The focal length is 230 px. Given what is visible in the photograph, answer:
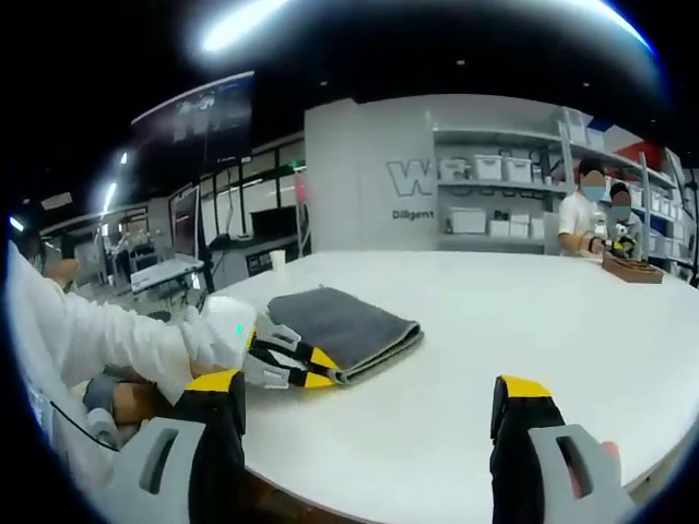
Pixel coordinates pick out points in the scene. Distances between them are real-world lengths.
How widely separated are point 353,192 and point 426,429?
9.528ft

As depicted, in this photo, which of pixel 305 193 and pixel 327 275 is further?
pixel 305 193

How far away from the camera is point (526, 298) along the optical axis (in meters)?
0.503

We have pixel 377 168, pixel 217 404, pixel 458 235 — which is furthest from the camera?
pixel 377 168

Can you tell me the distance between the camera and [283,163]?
349.5cm

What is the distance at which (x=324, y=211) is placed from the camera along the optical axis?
3000 millimetres

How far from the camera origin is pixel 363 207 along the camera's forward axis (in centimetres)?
294.5

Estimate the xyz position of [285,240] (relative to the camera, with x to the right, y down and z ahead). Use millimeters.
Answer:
(-929, -385, 2698)

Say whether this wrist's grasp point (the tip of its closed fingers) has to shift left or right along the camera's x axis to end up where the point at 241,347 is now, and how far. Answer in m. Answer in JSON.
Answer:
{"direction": "left", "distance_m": 0.127}

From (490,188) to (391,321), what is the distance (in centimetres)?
270.5

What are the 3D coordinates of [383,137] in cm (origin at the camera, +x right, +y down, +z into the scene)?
(28.7, -175.2, 261.7)

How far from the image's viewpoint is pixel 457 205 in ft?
8.406

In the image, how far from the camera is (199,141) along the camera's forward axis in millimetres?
523

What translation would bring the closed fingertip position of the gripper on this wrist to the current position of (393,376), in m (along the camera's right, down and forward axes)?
(0.035, 0.094, 0.179)

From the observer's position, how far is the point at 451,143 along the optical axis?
2.309 m

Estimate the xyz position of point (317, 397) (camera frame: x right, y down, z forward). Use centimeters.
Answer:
(-5.8, 16.6, 26.8)

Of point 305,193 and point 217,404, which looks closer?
point 217,404

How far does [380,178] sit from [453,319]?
8.737 feet

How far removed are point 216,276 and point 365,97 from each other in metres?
2.991

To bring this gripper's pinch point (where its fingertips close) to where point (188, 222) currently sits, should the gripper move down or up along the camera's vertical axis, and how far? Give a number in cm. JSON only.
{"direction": "up", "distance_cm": 22.4}

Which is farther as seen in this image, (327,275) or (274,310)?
(327,275)

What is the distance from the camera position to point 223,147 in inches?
21.81

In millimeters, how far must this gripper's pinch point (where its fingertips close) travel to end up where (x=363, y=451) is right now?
141

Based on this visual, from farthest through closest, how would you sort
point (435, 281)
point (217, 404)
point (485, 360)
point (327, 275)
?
point (327, 275), point (435, 281), point (485, 360), point (217, 404)

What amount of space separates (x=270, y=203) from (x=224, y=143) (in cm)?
355.0

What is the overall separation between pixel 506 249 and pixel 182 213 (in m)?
2.936

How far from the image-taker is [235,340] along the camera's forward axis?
18.9 cm
